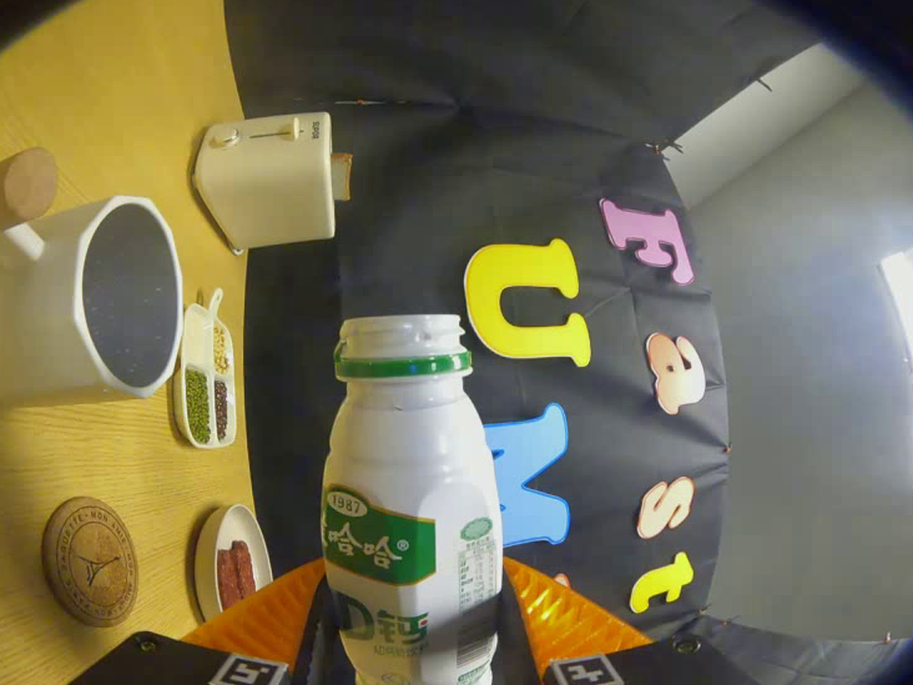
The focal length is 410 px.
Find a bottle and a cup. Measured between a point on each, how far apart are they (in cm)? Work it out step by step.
Bottle: at (409, 520), depth ≈ 9.3 cm
Cup: at (82, 349), depth ≈ 8.9 cm
Offset across the image ≈ 10.9 cm
Depth offset = 9.3 − 8.9 = 0.4 cm
Straight-line distance = √(offset across the image² + depth offset²) = √(10.9² + 0.4²) = 10.9 cm
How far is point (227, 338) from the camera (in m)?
0.55
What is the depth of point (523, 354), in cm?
90.9
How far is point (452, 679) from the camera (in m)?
0.10
